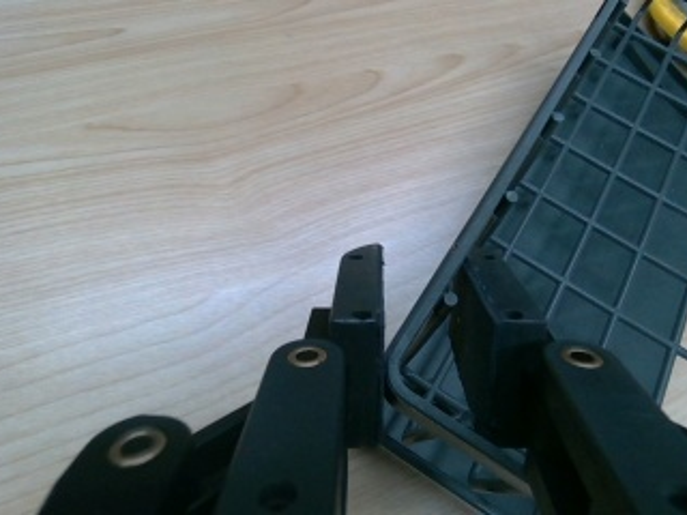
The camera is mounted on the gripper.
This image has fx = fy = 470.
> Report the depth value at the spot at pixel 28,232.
~7.5 inches
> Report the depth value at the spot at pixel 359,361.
~3.1 inches
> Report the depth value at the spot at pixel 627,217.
~7.7 inches
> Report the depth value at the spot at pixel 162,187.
~8.1 inches
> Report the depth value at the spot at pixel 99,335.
~7.0 inches
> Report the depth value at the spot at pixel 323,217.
~8.1 inches
